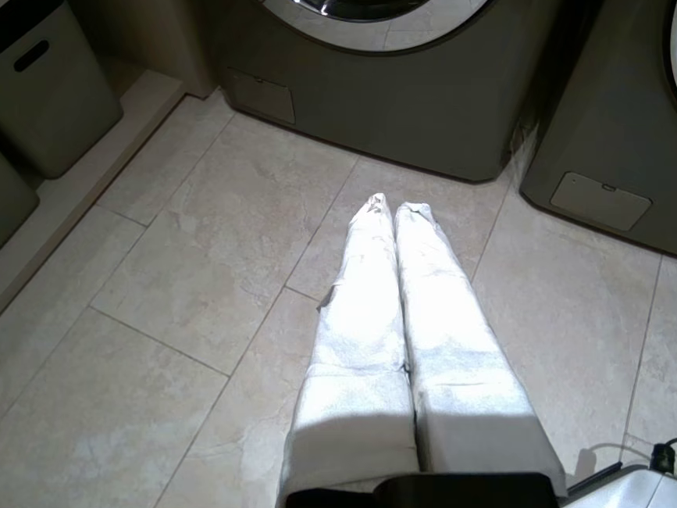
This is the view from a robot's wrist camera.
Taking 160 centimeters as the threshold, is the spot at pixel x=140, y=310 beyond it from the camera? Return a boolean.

false

